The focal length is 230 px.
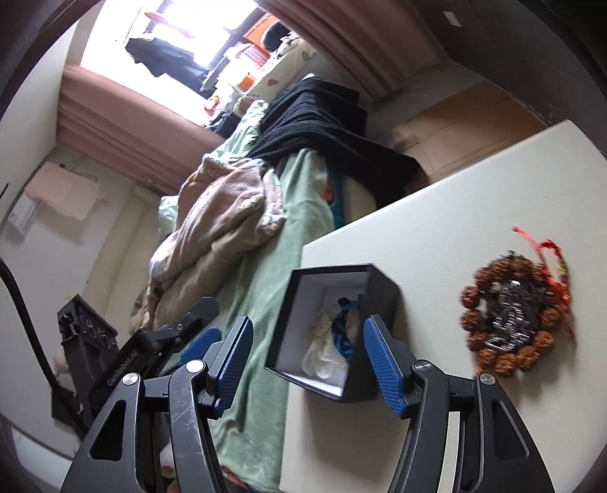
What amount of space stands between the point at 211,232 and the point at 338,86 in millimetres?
921

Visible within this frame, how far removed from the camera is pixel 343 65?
3.208 ft

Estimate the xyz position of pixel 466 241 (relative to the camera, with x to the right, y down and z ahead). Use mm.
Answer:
(147, -18, 178)

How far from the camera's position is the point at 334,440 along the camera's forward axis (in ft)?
0.60

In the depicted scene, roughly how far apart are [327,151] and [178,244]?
1.617 feet

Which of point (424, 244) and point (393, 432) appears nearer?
point (393, 432)

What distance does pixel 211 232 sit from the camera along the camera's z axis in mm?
499

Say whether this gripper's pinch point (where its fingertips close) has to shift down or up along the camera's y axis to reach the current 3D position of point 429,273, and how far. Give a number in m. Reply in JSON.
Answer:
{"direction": "up", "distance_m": 0.025}

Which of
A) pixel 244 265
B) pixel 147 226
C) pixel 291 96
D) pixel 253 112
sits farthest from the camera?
pixel 147 226

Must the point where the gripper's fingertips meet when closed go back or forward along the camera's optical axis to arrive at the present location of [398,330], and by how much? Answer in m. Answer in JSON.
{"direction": "forward", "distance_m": 0.069}

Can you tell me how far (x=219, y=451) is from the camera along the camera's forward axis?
29.1cm

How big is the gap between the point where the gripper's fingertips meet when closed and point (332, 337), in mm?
111

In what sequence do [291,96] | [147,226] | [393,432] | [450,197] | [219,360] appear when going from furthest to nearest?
[147,226] → [291,96] → [450,197] → [393,432] → [219,360]

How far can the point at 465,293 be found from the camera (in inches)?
5.75

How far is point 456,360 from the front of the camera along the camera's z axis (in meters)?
0.15

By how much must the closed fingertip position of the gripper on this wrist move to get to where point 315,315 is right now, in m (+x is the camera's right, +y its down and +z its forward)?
(0.009, 0.028, 0.142)

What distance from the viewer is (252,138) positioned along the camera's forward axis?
3.070 ft

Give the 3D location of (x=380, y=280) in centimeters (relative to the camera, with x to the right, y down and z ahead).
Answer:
(6.2, 1.7, 18.9)

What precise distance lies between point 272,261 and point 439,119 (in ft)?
3.30

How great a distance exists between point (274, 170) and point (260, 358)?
1.573ft

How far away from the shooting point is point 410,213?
23.9cm

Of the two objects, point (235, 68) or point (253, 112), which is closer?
point (253, 112)

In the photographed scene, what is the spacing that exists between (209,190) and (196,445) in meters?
0.62

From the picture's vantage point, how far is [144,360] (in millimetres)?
109

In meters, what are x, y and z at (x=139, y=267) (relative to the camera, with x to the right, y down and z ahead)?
(-1.556, 0.059, 1.766)

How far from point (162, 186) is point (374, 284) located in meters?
2.38
